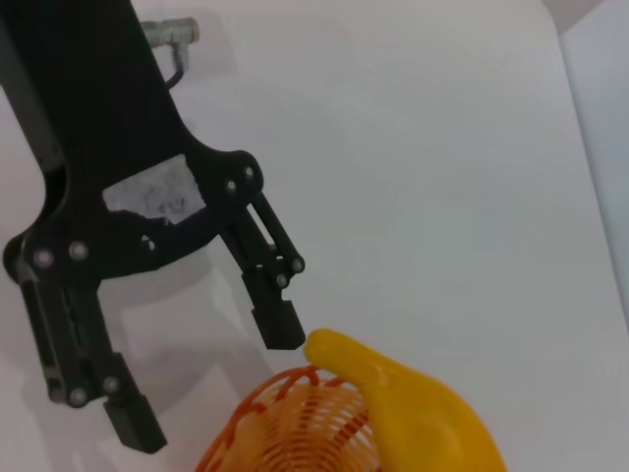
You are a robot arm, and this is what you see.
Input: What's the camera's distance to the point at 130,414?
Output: 18.6 centimetres.
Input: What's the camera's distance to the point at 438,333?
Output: 34.3 centimetres.
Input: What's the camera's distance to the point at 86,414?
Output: 23.7 centimetres.
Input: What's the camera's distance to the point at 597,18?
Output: 57.0 centimetres.
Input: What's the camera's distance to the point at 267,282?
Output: 22.8 centimetres.
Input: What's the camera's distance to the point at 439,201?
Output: 39.1 centimetres.
